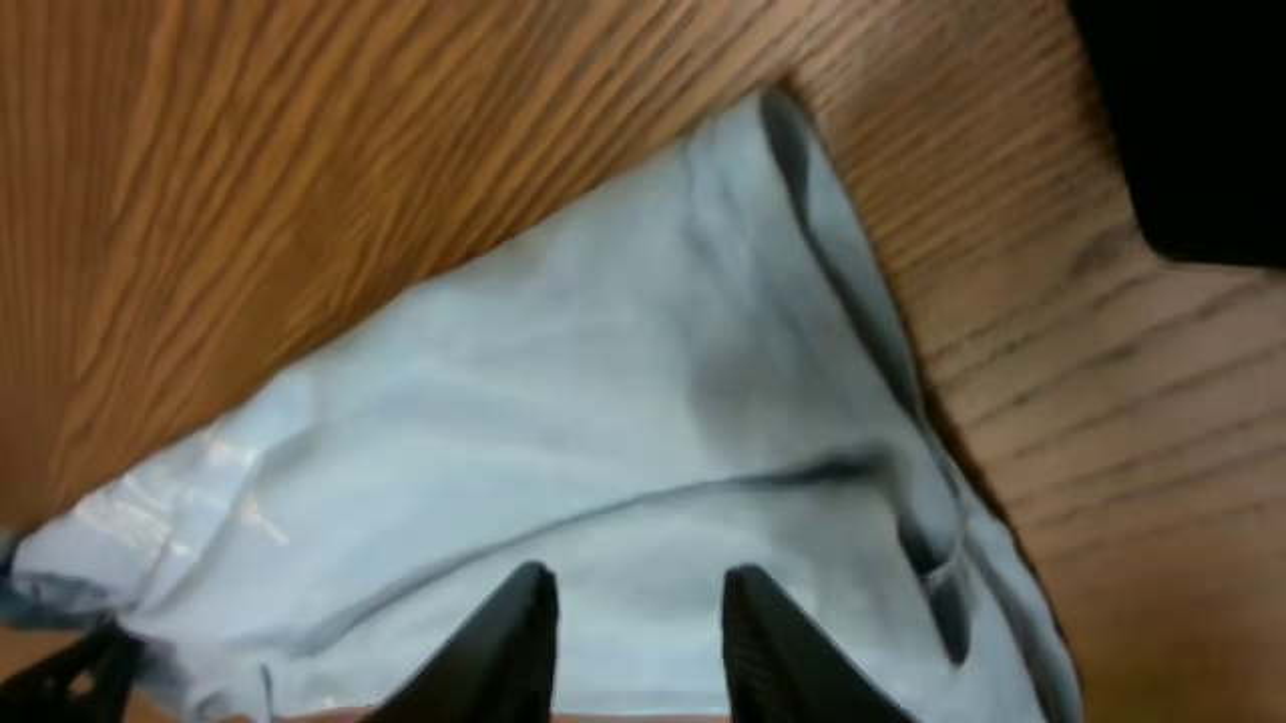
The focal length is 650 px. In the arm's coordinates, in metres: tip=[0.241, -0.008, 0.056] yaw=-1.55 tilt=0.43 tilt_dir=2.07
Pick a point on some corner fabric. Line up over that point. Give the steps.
Corner fabric: at (623, 410)
Going straight down, the gripper lands at: (747, 363)
Offset right in the image ≈ -0.028 m
Offset up in the image ≈ -0.019 m
Image right, in the arm's axes = (cos(yaw), sin(yaw)) = (cos(-1.55), sin(-1.55)) = (0.021, -1.000)
Image up, in the arm's axes = (-sin(yaw), cos(yaw)) = (1.000, 0.021)
Move = offset right × image right + offset up × image up = -0.028 × (0.021, -1.000) + (-0.019) × (1.000, 0.021) = (-0.020, 0.028) m
New position = tip + move = (0.241, -0.008) + (-0.020, 0.028) = (0.221, 0.020) m
Distance to move = √((-0.020)² + 0.028²) = 0.034 m
Lined up already (within 0.02 m)? 0.034 ≥ 0.02, so no
